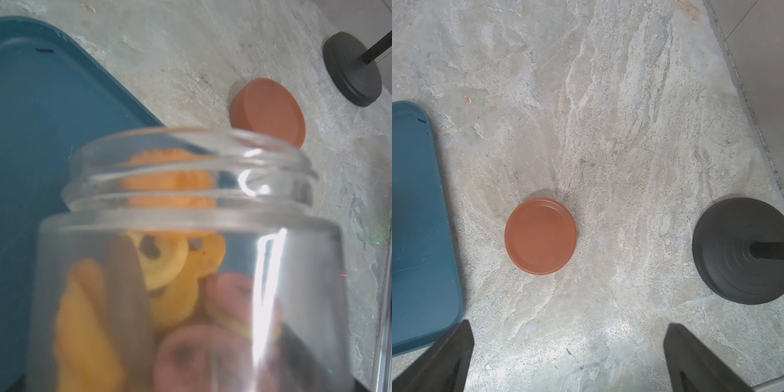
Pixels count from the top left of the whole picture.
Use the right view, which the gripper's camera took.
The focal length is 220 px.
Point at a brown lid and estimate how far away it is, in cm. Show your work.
Position in the image: (540, 236)
Endpoints: (504, 236), (577, 236)
Span in the image = 577 - 504 = 73 px
True span ~ 8.2 cm
Distance from the camera = focal length * true span / span in the image = 220 * 8.2 / 73 = 24.7 cm
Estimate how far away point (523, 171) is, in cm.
27.5
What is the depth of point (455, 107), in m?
0.284
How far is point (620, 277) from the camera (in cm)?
26.0
